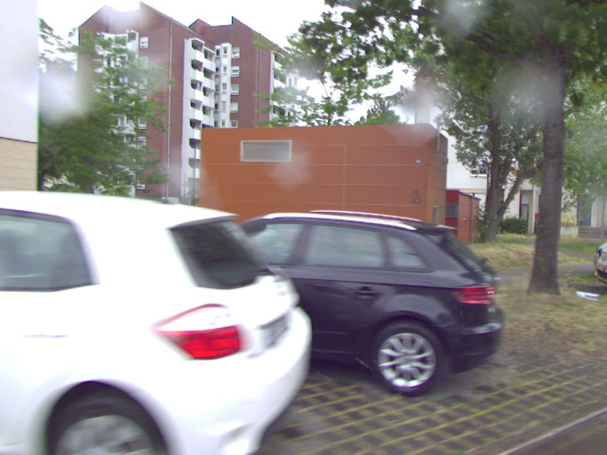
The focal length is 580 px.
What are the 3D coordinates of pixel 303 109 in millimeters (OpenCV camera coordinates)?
(42, -4402, 22348)

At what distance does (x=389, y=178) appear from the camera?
16430 millimetres

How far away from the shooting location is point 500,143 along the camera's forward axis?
17.3m

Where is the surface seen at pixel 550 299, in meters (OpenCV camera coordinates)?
(3.50, 0.98, 7.95)

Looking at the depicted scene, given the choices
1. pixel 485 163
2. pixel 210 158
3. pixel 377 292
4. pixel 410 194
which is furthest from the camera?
pixel 210 158

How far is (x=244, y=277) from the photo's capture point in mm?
3367

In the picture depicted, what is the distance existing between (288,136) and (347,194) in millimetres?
2573

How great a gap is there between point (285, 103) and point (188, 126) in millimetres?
60376

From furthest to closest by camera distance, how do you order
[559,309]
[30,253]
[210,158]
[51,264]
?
[210,158], [559,309], [30,253], [51,264]

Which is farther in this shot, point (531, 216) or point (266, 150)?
point (531, 216)

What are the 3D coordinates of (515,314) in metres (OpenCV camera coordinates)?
(2.79, 1.10, 7.42)

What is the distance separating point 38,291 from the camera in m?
3.01

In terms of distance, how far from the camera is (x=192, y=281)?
2.96 metres

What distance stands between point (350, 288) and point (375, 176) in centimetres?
1202

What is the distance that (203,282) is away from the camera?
3.07 m

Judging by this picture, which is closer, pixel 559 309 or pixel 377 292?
pixel 377 292

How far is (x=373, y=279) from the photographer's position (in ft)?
15.9

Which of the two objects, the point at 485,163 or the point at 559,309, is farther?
the point at 485,163

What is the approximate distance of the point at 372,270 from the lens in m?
4.92

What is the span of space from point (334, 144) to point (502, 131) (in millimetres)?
5991

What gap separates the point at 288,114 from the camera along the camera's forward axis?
23983 millimetres

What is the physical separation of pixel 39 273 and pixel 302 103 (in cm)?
1814

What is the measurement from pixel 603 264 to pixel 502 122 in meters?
6.19
